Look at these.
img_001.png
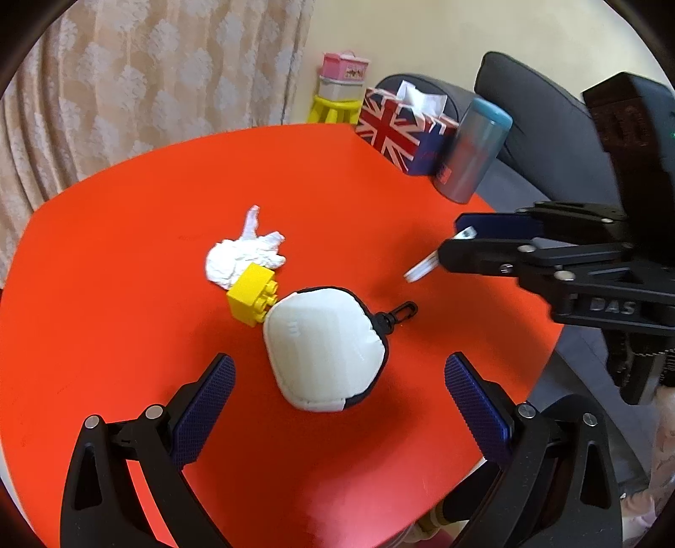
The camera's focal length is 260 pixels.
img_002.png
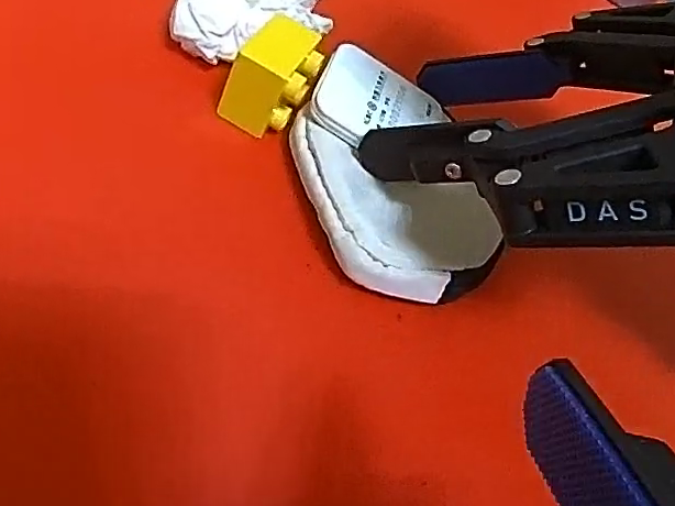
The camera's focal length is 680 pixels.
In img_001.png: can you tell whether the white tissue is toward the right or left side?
left
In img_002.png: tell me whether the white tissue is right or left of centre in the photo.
left
